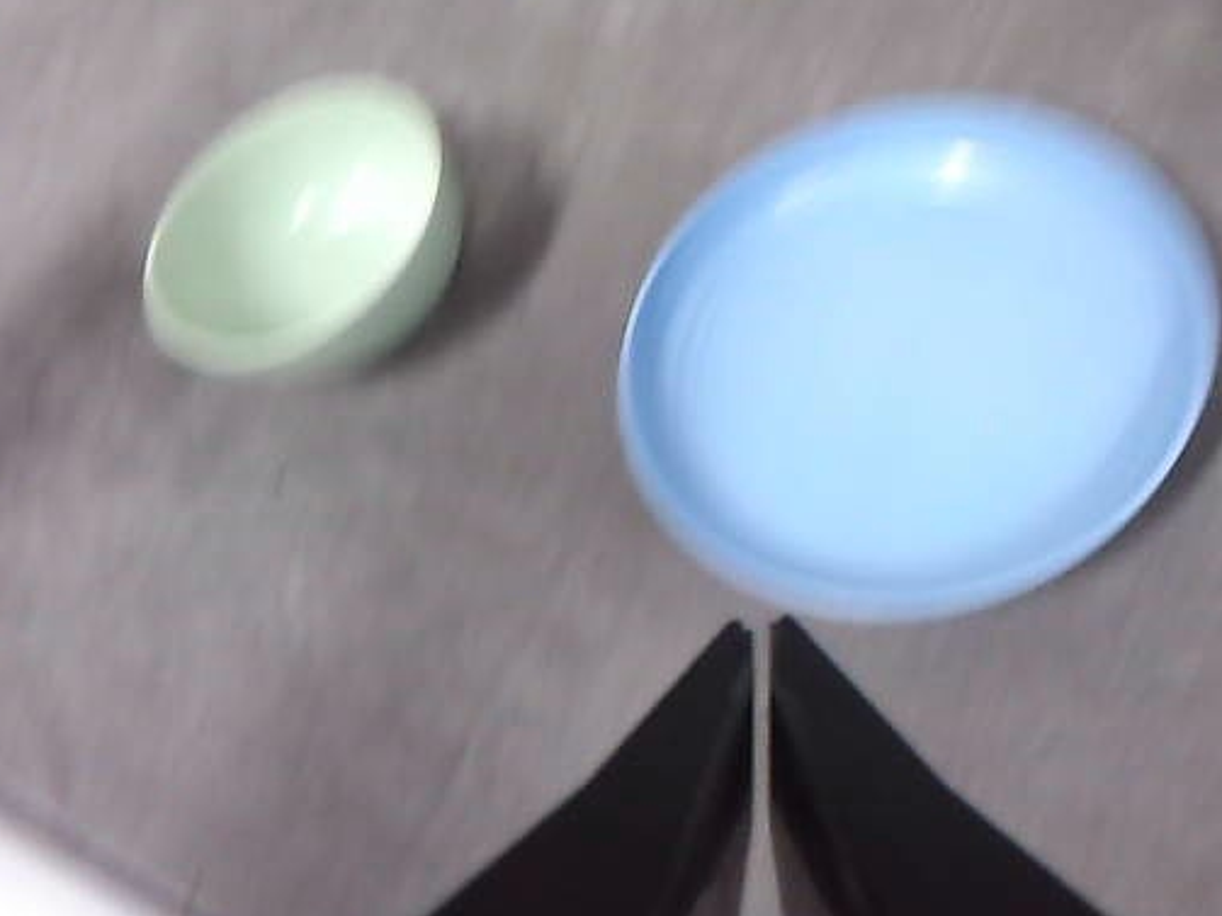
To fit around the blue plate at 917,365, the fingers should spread 201 millimeters.
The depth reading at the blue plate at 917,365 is 391 millimeters.
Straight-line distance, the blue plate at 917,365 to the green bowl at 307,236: 293 millimeters.
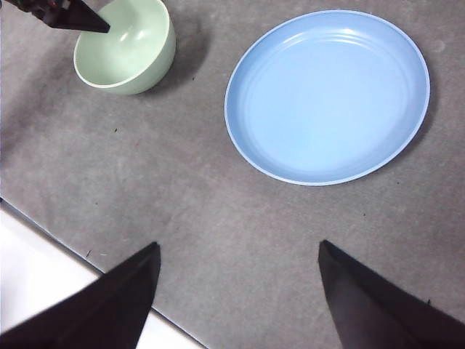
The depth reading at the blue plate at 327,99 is 353 millimeters.
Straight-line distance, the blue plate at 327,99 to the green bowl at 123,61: 289 millimeters.
